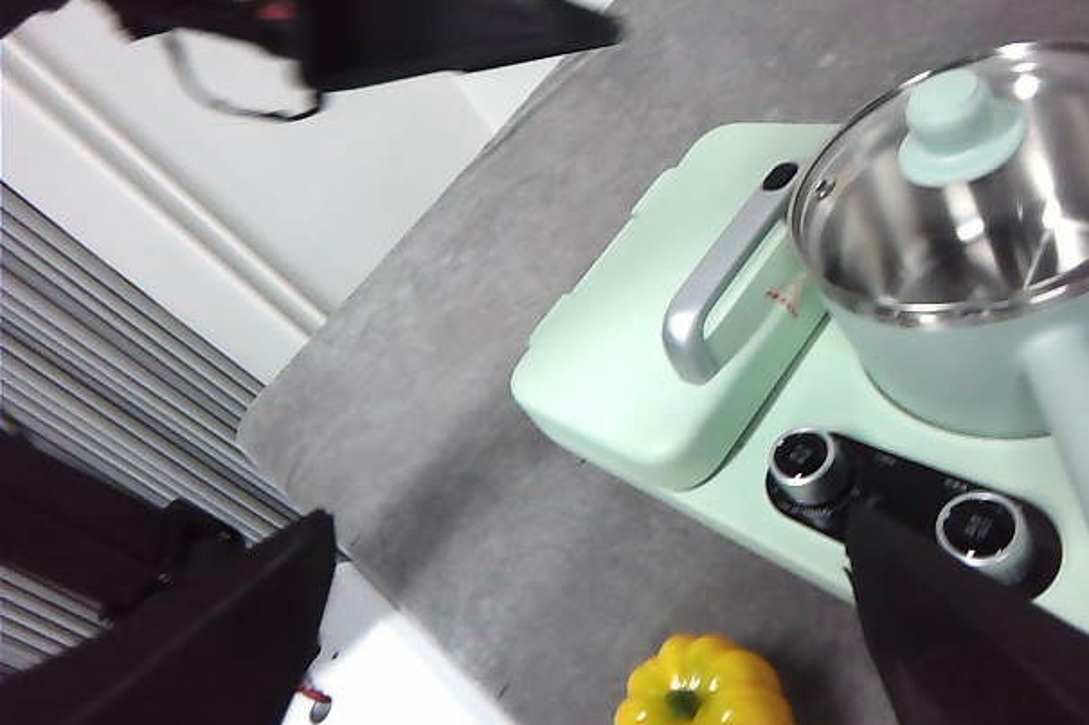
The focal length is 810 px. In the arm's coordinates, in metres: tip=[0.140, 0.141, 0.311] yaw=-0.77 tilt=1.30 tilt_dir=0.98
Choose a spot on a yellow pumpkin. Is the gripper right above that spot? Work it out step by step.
Yellow pumpkin: pixel (706, 709)
Where the gripper would land: below the picture
Offset right in the picture ≈ -0.092 m
Offset up in the picture ≈ 0.093 m
Picture right, in the arm's axes = (cos(yaw), sin(yaw)) = (cos(-0.77), sin(-0.77)) = (0.718, -0.696)
Picture up, in the arm's axes = (-sin(yaw), cos(yaw)) = (0.696, 0.718)
Move = offset right · picture right + offset up · picture up = -0.092 · (0.718, -0.696) + 0.093 · (0.696, 0.718) = (-0.001, 0.131) m
Target = tip + move = (0.140, 0.141) + (-0.001, 0.131) = (0.139, 0.272) m
Length of the move = √((-0.001)² + 0.131²) = 0.131 m
Lined up (within 0.02 m)? 0.131 ≥ 0.02, so no
